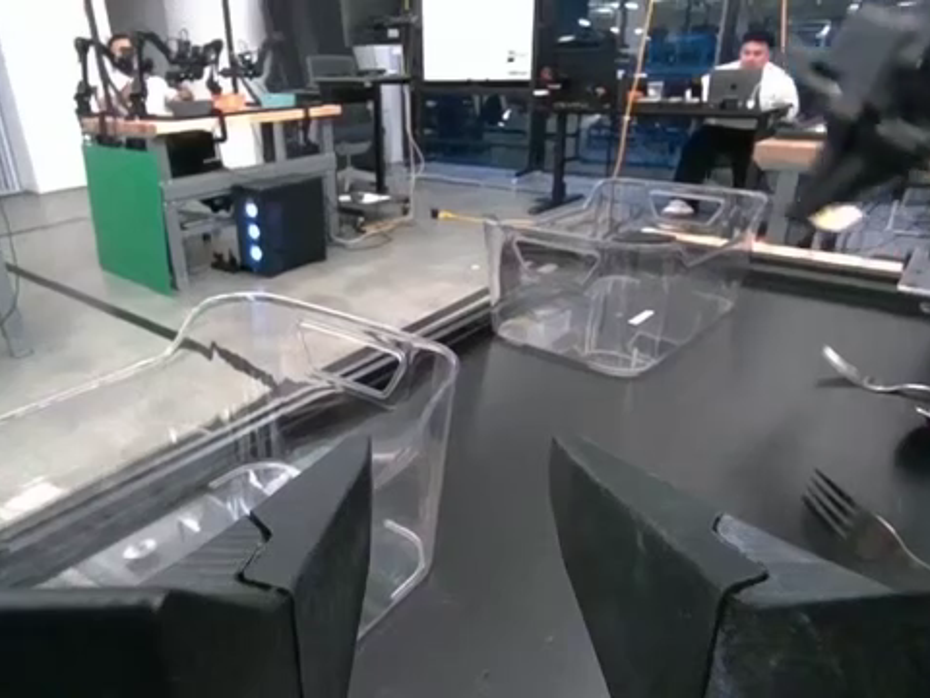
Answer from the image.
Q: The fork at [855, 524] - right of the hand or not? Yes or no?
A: Yes
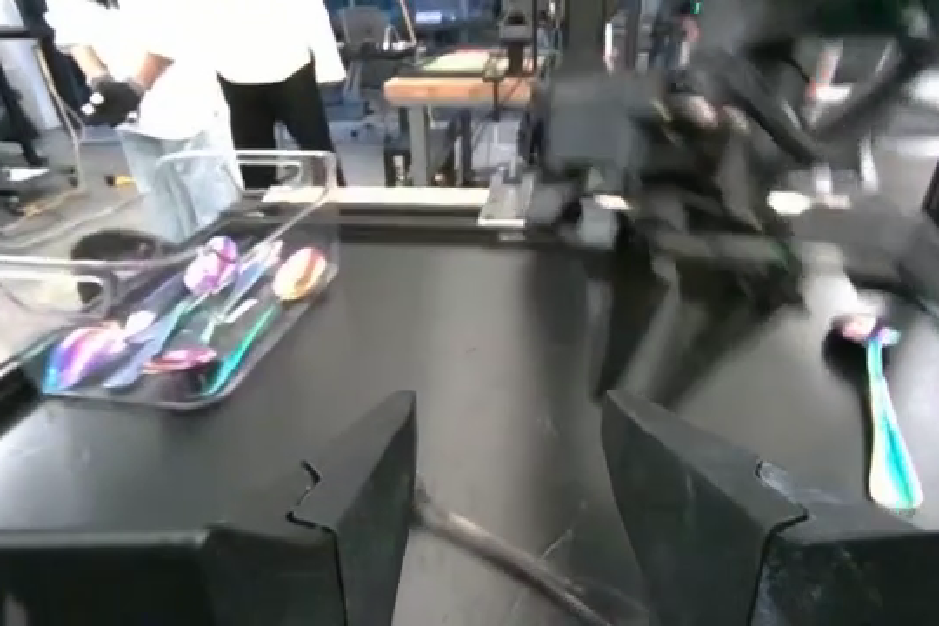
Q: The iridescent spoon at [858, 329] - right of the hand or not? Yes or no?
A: Yes
